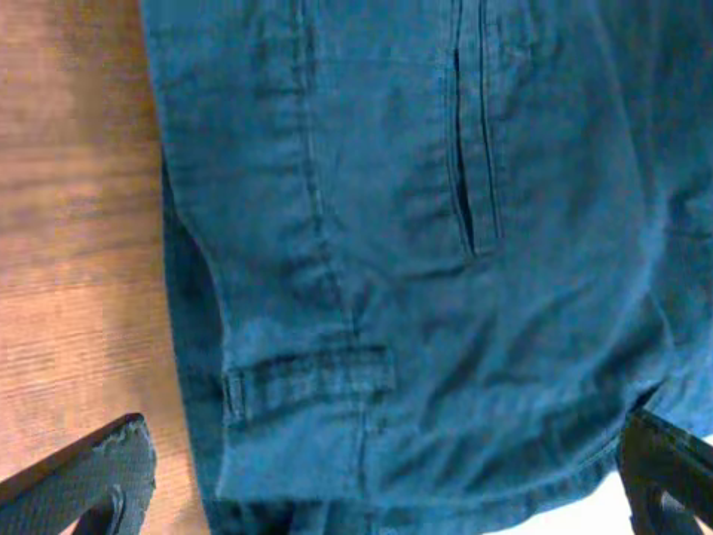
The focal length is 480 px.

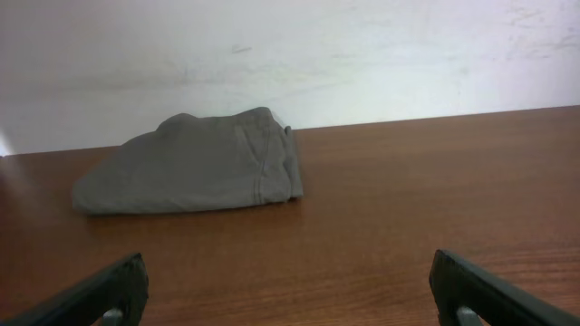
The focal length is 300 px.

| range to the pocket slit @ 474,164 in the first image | 176 mm |
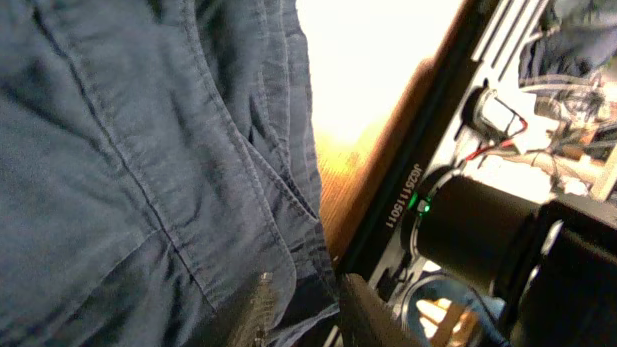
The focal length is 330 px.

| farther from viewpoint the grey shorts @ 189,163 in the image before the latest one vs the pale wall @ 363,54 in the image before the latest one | the pale wall |
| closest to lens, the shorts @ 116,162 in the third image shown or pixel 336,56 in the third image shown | the shorts @ 116,162 in the third image shown |
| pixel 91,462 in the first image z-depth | 79 mm |
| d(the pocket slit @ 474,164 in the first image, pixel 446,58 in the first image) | 38 mm |
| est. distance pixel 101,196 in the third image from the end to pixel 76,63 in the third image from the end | 39 mm |
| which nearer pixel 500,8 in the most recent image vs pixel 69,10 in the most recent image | pixel 69,10 in the most recent image |
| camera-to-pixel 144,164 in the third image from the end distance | 152 mm |
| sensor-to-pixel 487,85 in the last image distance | 218 mm |
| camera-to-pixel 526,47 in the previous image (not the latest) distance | 593 mm |
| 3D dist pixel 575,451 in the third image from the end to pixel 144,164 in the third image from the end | 207 mm |
